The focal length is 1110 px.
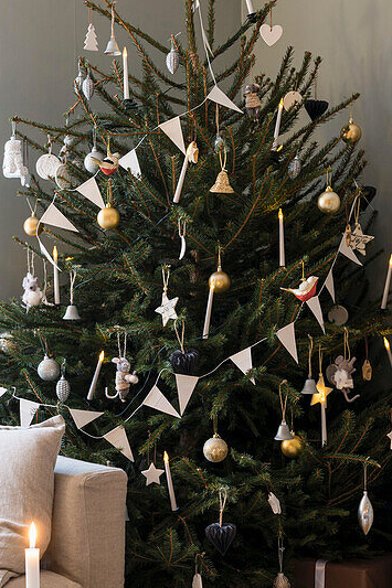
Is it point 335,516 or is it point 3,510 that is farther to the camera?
point 335,516

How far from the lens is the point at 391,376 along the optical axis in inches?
141

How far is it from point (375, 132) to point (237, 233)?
2.89 feet

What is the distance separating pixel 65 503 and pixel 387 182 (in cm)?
156

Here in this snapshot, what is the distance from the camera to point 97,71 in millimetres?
3277

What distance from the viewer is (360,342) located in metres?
3.32

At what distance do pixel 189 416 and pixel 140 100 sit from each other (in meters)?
0.95

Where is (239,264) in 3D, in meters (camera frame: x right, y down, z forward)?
(0.12, -0.09, 3.17)

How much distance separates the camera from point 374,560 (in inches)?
122

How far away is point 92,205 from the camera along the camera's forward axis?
327cm

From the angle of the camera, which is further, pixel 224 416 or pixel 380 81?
pixel 380 81

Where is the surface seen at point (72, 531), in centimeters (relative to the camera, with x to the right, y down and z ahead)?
(-30, 57, 267)

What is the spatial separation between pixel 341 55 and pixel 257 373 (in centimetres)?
140

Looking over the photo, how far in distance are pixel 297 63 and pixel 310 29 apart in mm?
128

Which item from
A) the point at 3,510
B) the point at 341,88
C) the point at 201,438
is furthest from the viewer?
the point at 341,88

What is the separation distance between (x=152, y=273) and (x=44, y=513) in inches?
32.2

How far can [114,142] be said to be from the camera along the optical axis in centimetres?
329

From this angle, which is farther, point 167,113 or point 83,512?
point 167,113

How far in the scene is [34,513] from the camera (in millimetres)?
2642

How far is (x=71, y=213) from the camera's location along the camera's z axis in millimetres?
3329

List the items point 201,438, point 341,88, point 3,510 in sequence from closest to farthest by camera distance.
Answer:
point 3,510 → point 201,438 → point 341,88

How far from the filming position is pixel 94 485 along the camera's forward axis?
2678mm

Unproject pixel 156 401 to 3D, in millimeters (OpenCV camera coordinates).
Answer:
(-106, 285, 2959)
